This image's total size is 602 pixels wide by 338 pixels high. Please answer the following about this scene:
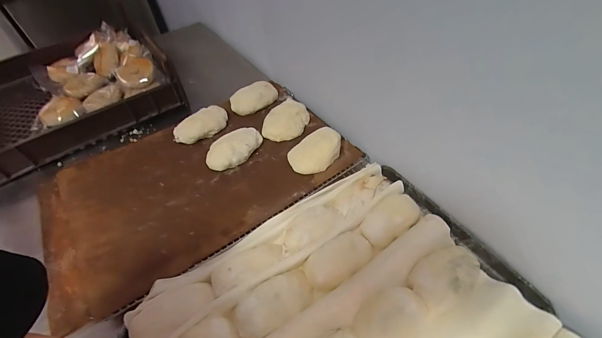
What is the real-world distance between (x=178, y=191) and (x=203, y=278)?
8.46 inches

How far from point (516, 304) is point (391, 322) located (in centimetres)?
19.7

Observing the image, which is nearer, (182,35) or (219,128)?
(219,128)

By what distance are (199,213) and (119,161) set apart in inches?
9.46

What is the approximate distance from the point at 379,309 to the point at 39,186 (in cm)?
74.7

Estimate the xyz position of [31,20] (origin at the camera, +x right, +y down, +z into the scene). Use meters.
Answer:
(-0.997, -0.550, 1.098)

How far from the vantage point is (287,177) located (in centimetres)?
66.7

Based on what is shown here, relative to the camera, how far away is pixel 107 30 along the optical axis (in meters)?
0.86

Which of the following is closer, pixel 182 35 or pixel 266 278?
pixel 266 278

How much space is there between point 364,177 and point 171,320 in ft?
1.44

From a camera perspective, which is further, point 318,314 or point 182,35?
point 182,35

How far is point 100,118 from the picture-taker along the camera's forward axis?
28.56 inches

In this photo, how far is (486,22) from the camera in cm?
58.0

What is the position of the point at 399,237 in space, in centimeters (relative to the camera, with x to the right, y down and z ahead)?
(18.6, 13.0, 56.2)

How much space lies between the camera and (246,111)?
78.5 centimetres

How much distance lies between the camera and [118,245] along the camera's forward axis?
555mm

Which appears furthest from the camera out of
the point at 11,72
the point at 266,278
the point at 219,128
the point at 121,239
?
the point at 11,72

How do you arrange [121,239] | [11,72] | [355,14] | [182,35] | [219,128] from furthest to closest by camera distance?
[182,35], [11,72], [219,128], [121,239], [355,14]

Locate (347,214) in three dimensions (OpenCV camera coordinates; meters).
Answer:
(0.091, 0.088, 0.576)

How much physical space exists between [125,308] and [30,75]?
0.78m

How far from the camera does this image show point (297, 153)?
0.68 metres

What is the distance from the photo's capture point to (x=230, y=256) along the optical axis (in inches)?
21.20

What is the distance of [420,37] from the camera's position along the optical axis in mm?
567
